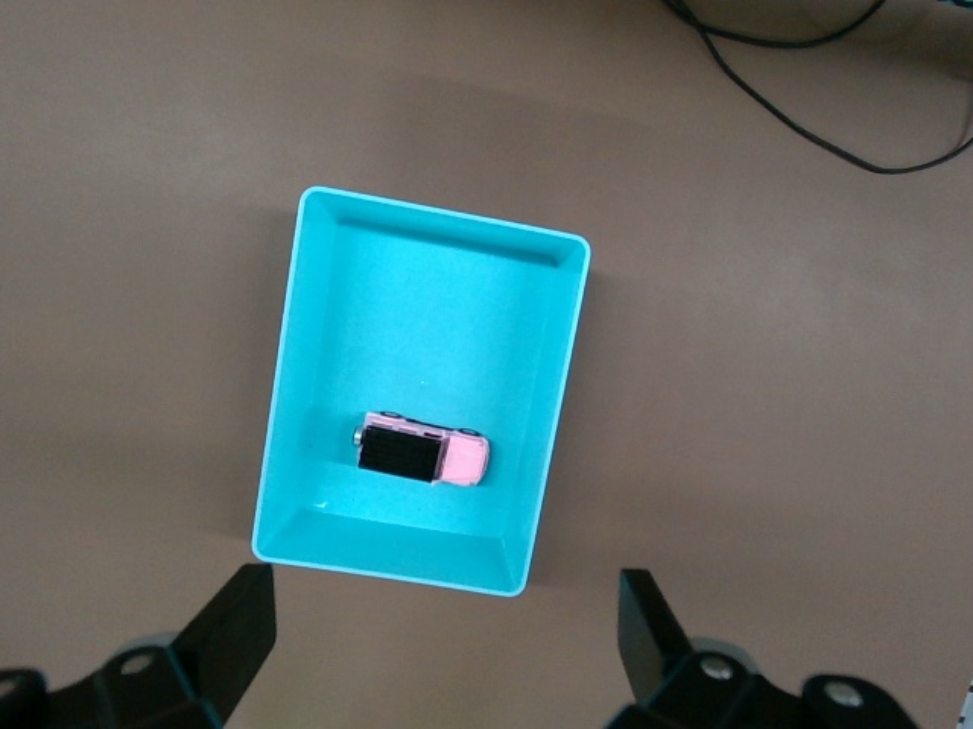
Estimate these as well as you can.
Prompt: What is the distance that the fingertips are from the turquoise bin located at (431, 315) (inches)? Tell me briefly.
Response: 17.5 inches.

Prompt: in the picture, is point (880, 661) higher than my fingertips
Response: No.

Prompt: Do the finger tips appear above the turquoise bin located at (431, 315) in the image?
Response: No.

